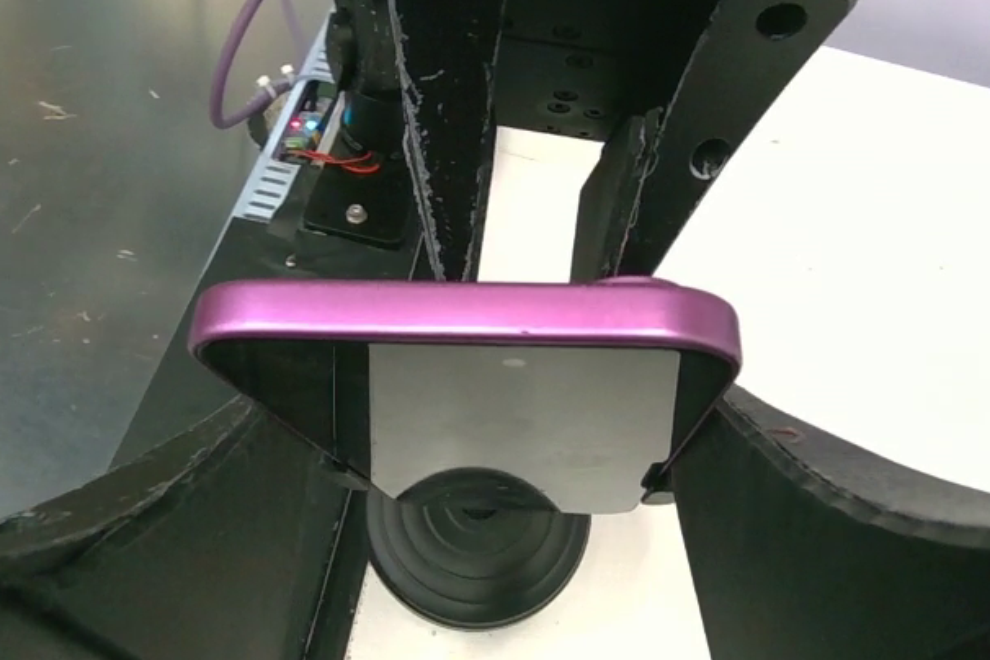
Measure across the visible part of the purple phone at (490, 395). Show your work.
Actual span: about 6.8 cm
Opposite edges: (252, 397), (718, 394)
Span in the image = sqrt((718 - 252)^2 + (397 - 394)^2) = 466 px
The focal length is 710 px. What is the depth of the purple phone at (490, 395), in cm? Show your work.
Depth = focal length * actual span / span in the image = 710 * 6.8 / 466 = 10.4 cm
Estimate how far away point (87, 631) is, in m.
0.050
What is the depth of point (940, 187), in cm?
61.0
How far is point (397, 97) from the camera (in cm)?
50.1
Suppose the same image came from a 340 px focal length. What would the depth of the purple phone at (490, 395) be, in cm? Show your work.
Depth = focal length * actual span / span in the image = 340 * 6.8 / 466 = 5.0 cm
